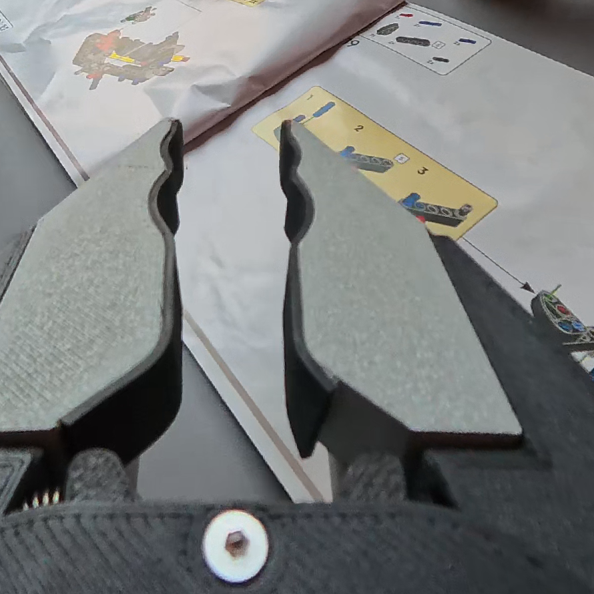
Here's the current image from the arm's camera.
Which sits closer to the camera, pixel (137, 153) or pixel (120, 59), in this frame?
Pixel (137, 153) is closer to the camera.

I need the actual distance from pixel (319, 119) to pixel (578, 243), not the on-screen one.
My estimate is 109 millimeters.

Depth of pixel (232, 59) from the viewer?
Roughly 244 millimeters.

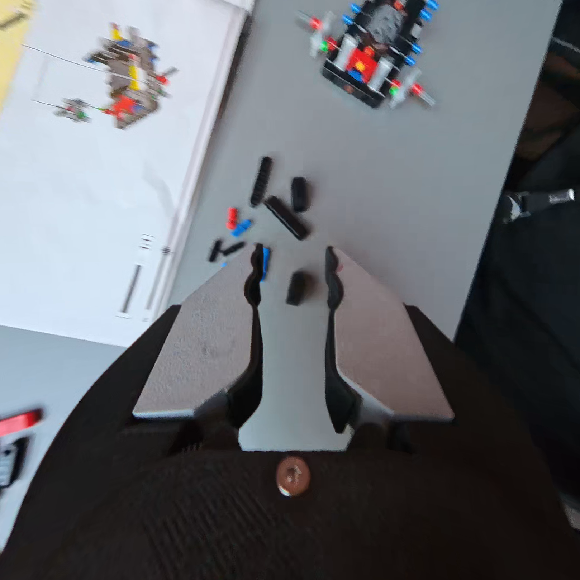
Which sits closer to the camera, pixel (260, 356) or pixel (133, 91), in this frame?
Pixel (260, 356) is closer to the camera.

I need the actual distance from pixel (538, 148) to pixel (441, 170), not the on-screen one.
My estimate is 1212 millimeters.

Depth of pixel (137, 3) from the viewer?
Roughly 197 millimeters.

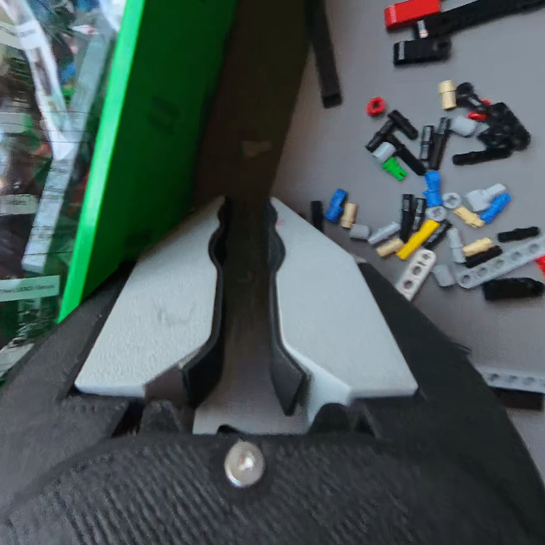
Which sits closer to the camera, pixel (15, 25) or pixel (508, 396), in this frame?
Pixel (15, 25) is closer to the camera.

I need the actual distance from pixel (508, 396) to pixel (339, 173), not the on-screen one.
My estimate is 135 millimeters.

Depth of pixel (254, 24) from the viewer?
Roughly 151 millimeters.

